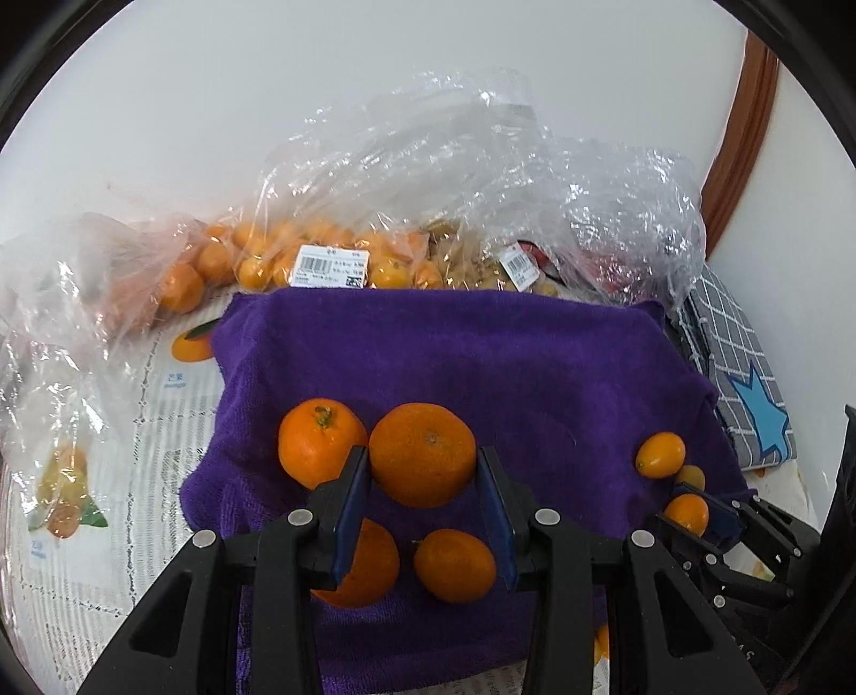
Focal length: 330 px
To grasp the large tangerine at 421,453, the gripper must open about 4 centimeters.
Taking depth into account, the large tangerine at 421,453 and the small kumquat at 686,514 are 16 centimeters apart.
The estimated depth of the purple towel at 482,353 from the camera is 23 centimeters.
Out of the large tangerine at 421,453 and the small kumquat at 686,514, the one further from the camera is the small kumquat.
